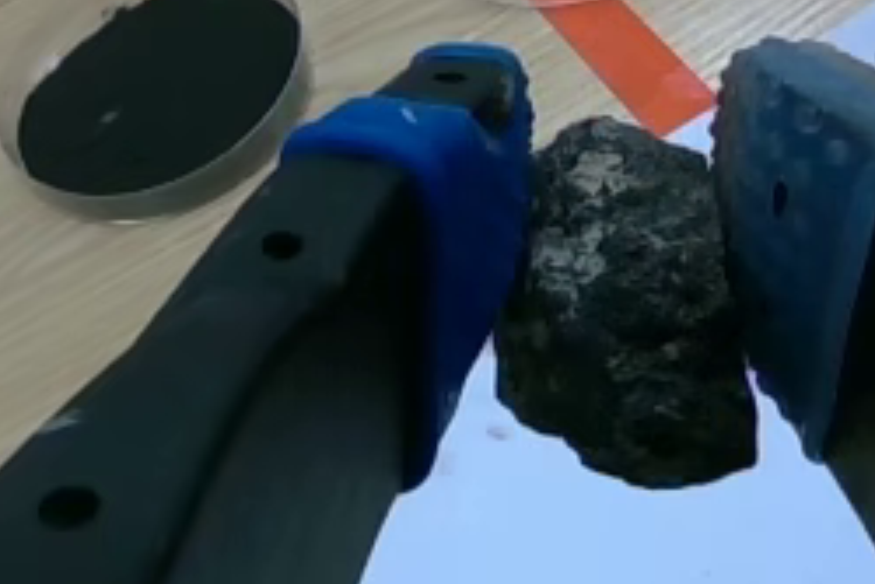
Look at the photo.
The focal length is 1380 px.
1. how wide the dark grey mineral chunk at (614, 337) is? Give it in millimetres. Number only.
22
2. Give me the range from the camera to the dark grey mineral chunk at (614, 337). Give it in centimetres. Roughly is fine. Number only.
13
